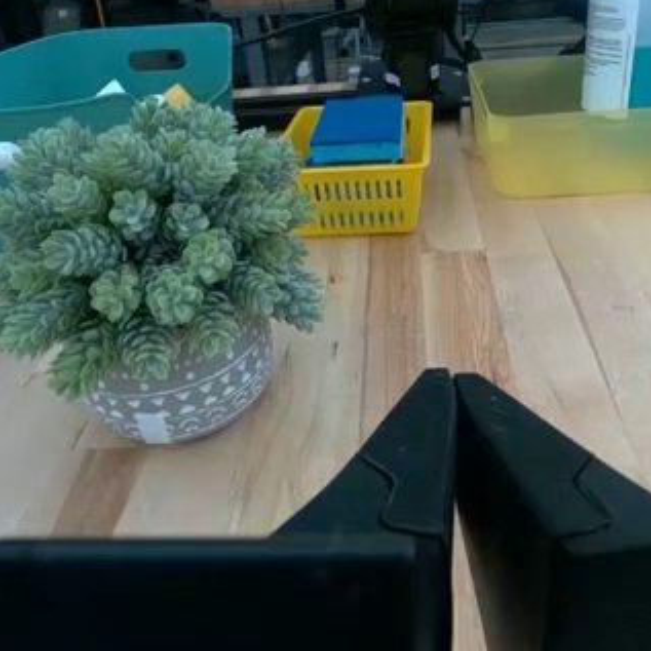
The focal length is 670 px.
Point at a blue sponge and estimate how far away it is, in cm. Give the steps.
Location: (358, 136)
Edges: (315, 132), (405, 127)
Size in pixels = √((405 − 315)² + (132 − 127)²) = 90 px
Real size ≈ 6.6 cm
Depth = focal length × real size ÷ size in pixels = 670 × 6.6 ÷ 90 = 49.1 cm
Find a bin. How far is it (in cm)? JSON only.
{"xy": [70, 68], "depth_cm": 62.6}
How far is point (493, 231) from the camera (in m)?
0.477
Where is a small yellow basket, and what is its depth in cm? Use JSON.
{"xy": [366, 196], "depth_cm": 45.9}
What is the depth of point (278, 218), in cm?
27.5
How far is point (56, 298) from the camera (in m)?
0.248
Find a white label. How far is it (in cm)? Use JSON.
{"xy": [613, 13], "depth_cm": 53.8}
